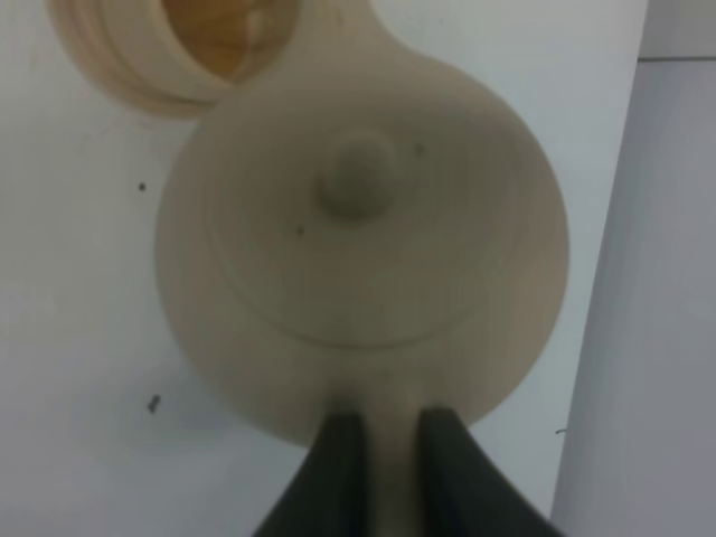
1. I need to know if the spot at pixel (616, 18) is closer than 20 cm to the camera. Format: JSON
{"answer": false}
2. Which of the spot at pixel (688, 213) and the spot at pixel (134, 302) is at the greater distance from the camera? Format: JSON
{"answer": "spot at pixel (688, 213)"}
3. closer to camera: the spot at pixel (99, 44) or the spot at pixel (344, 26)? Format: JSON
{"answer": "spot at pixel (99, 44)"}
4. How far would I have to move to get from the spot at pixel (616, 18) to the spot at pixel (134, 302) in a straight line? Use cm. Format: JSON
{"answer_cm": 30.6}
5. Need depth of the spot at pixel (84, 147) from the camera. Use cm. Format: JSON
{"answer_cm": 20.5}
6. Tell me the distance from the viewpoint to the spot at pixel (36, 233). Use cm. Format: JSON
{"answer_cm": 20.1}
